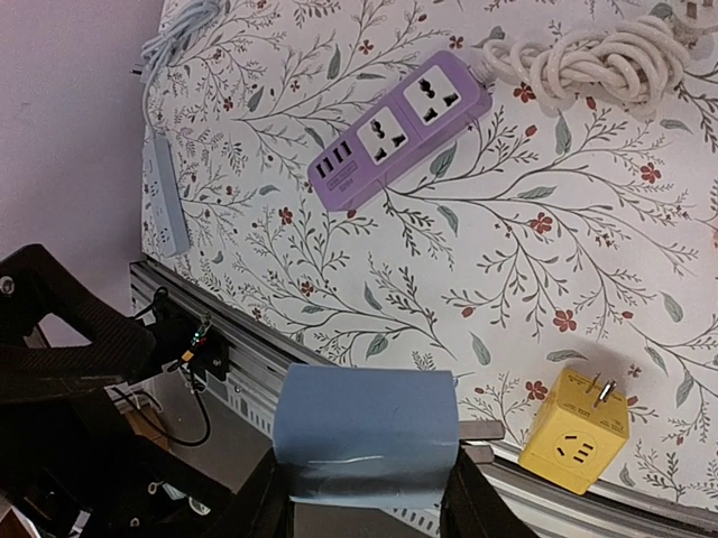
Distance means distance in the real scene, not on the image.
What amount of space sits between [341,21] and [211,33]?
218 mm

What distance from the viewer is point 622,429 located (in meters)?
0.194

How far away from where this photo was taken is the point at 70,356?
0.236 feet

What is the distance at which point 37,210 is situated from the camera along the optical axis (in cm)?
45.4

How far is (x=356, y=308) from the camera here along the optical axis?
1.173 feet

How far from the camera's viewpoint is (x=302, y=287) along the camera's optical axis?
392 millimetres

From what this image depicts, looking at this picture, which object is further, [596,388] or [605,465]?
[596,388]

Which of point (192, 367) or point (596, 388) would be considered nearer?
point (596, 388)

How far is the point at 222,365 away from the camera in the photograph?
49.4 centimetres

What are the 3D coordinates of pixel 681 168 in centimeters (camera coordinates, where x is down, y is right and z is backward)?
(-6.5, 21.3, -18.7)

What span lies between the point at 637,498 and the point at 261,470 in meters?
0.347

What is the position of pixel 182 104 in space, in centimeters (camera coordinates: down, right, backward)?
(-22.7, -24.9, -46.4)

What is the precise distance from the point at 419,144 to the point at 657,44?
0.582 ft

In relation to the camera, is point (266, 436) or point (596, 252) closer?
point (596, 252)

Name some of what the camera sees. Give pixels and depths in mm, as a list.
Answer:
- blue plug (365,437): 79 mm
- purple power strip (398,128): 267 mm

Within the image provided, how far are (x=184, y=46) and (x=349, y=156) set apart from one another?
364 millimetres

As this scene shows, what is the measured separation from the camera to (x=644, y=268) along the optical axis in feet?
0.703

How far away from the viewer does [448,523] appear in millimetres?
82
